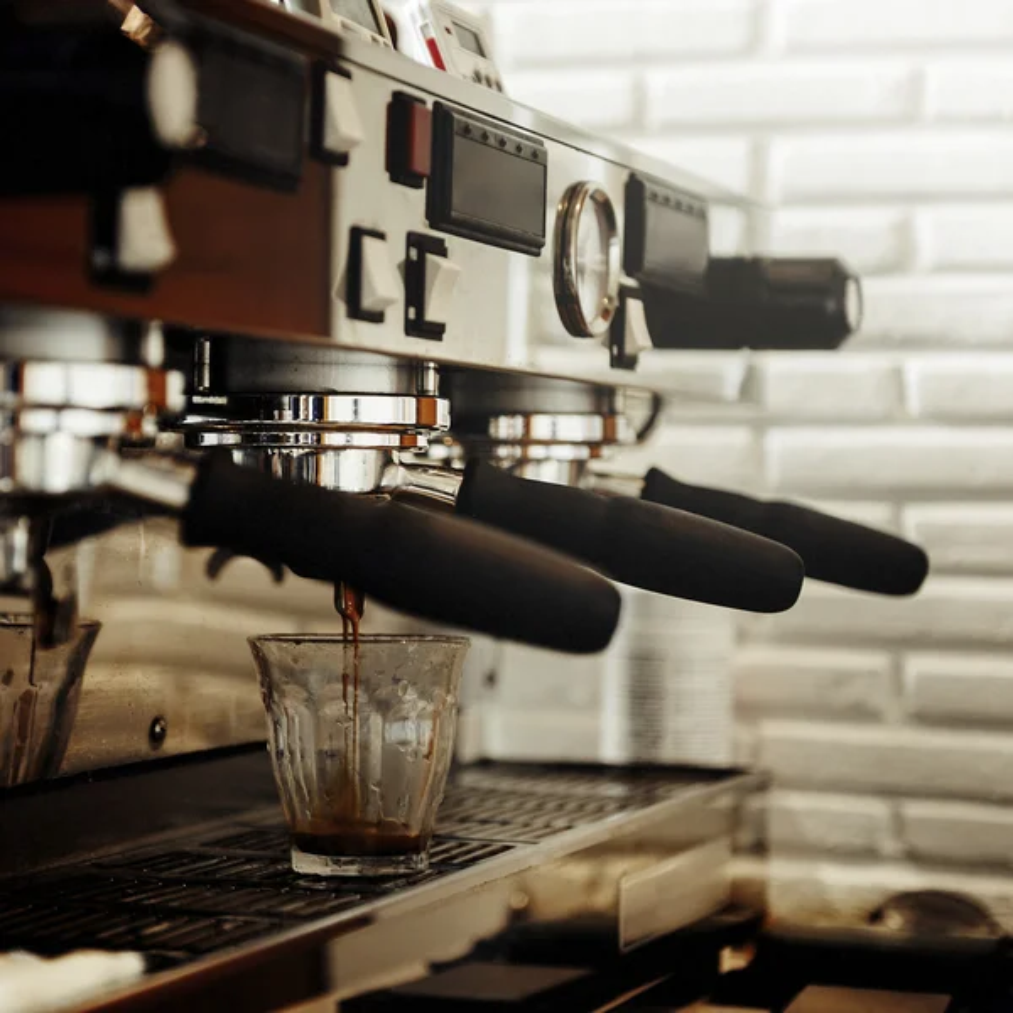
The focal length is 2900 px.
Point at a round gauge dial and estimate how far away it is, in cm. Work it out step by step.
Position in the image: (586, 260)
Edge pixels: (586, 183), (588, 336)
Span in the image = √((588 − 586)² + (336 − 183)²) = 153 px
Actual span ≈ 6.1 cm
Depth = focal length × actual span ÷ span in the image = 2900 × 6.1 ÷ 153 = 115.6 cm
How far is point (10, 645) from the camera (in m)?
1.056
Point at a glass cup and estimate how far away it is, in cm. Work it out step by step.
Position in the image: (360, 745)
Edge pixels: (358, 639), (363, 875)
Span in the image = √((363 − 358)² + (875 − 639)²) = 236 px
Actual span ≈ 8.9 cm
Depth = focal length × actual span ÷ span in the image = 2900 × 8.9 ÷ 236 = 109.4 cm
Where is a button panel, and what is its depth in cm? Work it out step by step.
Position in the image: (427, 286)
Edge pixels: (427, 338), (429, 235)
Span in the image = √((429 − 427)² + (338 − 235)²) = 103 px
Actual span ≈ 3.6 cm
Depth = focal length × actual span ÷ span in the image = 2900 × 3.6 ÷ 103 = 101.4 cm
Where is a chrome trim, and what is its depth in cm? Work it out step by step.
Position in the image: (319, 411)
Edge pixels: (188, 414), (448, 411)
Span in the image = √((448 − 188)² + (414 − 411)²) = 260 px
Actual span ≈ 9.1 cm
Depth = focal length × actual span ÷ span in the image = 2900 × 9.1 ÷ 260 = 101.5 cm
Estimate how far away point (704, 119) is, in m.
1.588
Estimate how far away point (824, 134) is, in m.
1.574
